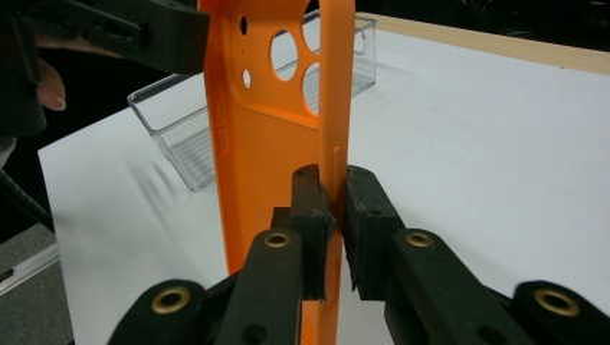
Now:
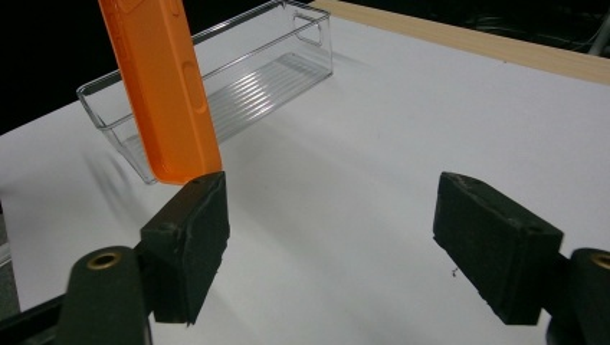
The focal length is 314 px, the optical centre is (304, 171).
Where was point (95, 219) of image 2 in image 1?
[141, 224]
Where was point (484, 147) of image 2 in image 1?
[550, 154]
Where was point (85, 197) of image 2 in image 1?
[130, 203]
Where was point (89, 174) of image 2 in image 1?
[134, 181]
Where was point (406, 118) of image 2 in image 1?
[459, 125]
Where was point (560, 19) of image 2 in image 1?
[597, 32]
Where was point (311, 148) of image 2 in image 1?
[359, 156]
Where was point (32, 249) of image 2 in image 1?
[80, 253]
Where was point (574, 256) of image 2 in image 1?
on the gripper
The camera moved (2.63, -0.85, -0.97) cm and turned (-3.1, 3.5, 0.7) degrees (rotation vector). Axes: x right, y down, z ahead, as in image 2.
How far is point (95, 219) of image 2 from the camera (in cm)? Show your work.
Same point in image 1: (141, 224)
Lens distortion: small
Corrected for the turn = (141, 224) rotated by (3.1, -3.5, -0.7) degrees = (118, 210)
Shift in x = 118 - 95 = 23 px
Pixels from centre = 118 - 304 = -186 px
Depth = (focal length * move right - pixels from centre * move ahead) / shift = (314 * 2.63 - (-186) * (-0.97)) / 23 = (825.82 - 180.42) / 23 = 645.4 / 23 = 28.1 cm
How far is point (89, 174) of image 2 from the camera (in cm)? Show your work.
Same point in image 1: (134, 181)
Lens distortion: small
Corrected for the turn = (134, 181) rotated by (3.1, -3.5, -0.7) degrees = (108, 166)
Shift in x = 108 - 89 = 19 px
Pixels from centre = 108 - 304 = -196 px
Depth = (focal length * move right - pixels from centre * move ahead) / shift = (314 * 2.63 - (-196) * (-0.97)) / 19 = (825.82 - 190.12) / 19 = 635.7 / 19 = 33.5 cm
